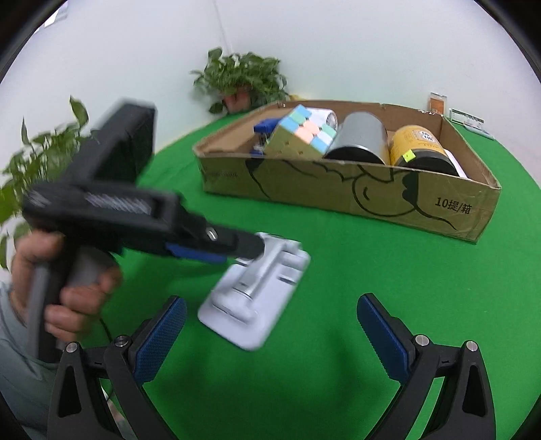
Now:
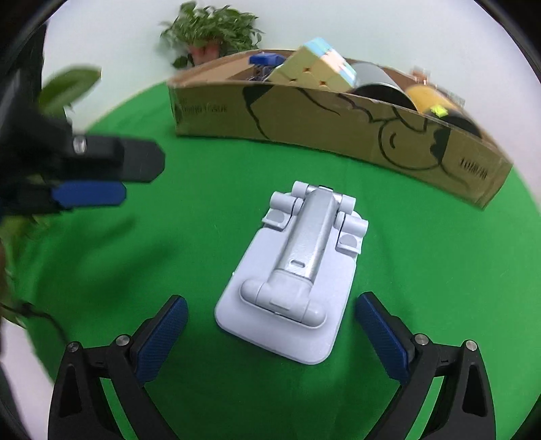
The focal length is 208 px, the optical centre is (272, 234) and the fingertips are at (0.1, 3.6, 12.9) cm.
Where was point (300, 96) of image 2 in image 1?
[285, 166]
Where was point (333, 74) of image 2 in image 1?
[306, 145]
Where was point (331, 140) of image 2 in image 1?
[316, 199]
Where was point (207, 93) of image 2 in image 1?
[221, 162]
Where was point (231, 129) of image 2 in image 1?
[242, 190]
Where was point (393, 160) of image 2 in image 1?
[371, 210]
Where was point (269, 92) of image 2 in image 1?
[263, 163]
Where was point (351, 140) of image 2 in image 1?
[332, 197]
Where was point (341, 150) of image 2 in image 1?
[326, 206]
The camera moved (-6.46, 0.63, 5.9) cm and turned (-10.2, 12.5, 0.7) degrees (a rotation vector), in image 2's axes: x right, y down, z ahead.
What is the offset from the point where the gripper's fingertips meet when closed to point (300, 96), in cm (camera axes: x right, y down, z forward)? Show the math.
Same point in image 1: (285, 166)
Lens distortion: large, but it has little effect on this depth
Corrected for the turn = (285, 166) rotated by (10.2, -12.5, -0.7) degrees = (237, 121)
Parallax in x = 237 - 300 = -63 px
Pixels from centre = 237 - 272 = -35 px
Depth = (focal length * move right - pixels from centre * move ahead) / parallax = (208 * (-6.46) - (-35) * 5.9) / (-63) = (-1343.68 - (-206.5)) / (-63) = -1137.18 / (-63) = 18.1 cm
Right of the camera: about 2.8 cm
Down from the camera: about -14.3 cm
Offset = (right, down, depth) - fingertips = (2.8, -14.3, 18.1) - (0.1, 3.6, 12.9) = (2.7, -17.9, 5.2) cm
Between the fingers? no
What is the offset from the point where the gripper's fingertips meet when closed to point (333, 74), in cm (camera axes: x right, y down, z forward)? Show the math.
Same point in image 1: (306, 145)
Lens distortion: too large to triangulate
Depth: about 14.2 cm
Right of the camera: about 5.6 cm
Down from the camera: about -14.6 cm
Offset = (right, down, depth) - fingertips = (5.6, -14.6, 14.2) - (0.1, 3.6, 12.9) = (5.5, -18.2, 1.3) cm
Between the fingers? no
